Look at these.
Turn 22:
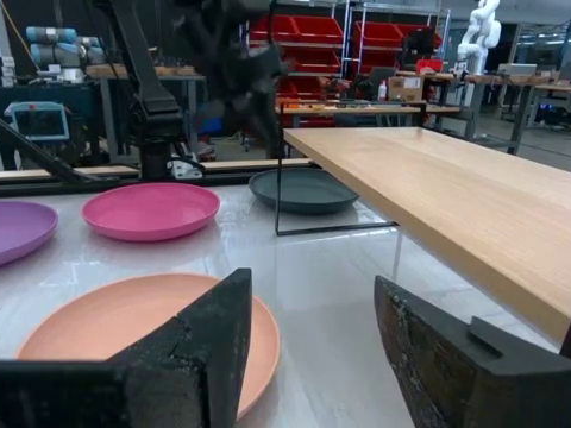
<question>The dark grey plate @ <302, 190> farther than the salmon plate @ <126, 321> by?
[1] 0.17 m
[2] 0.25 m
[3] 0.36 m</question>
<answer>[3]</answer>
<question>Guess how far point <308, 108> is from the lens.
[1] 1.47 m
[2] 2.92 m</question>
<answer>[2]</answer>
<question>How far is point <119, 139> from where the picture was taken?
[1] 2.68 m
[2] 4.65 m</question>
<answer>[1]</answer>
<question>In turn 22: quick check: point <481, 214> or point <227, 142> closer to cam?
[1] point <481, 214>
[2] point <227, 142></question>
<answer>[1]</answer>
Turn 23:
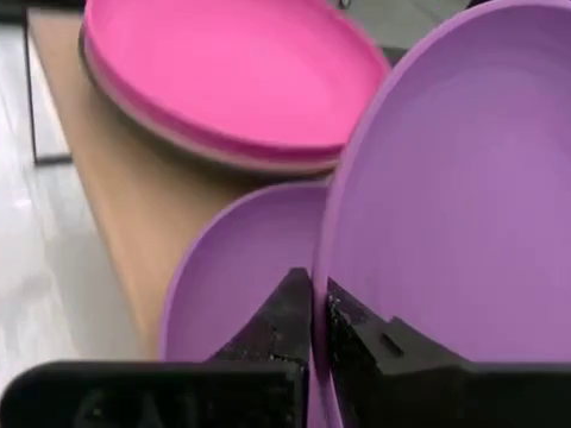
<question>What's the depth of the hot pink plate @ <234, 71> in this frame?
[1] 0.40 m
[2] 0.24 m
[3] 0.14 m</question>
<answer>[2]</answer>
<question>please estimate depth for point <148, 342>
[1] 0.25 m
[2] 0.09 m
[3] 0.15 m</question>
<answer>[3]</answer>
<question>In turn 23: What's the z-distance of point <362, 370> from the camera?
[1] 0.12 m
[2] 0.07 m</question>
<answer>[2]</answer>
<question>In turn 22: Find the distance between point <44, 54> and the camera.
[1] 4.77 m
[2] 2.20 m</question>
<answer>[2]</answer>
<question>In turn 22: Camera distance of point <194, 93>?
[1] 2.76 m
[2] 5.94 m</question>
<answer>[1]</answer>
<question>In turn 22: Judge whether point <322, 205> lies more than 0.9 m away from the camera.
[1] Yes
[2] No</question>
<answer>[2]</answer>
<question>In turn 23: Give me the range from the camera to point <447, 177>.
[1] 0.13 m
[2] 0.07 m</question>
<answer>[1]</answer>
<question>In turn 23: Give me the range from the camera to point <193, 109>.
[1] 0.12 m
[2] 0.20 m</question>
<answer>[2]</answer>
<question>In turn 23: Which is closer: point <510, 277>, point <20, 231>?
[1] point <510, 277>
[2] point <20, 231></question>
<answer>[1]</answer>
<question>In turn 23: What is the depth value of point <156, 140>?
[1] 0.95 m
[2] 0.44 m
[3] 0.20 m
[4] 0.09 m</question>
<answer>[3]</answer>
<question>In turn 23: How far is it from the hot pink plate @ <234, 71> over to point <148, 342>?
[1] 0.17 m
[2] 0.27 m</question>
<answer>[1]</answer>
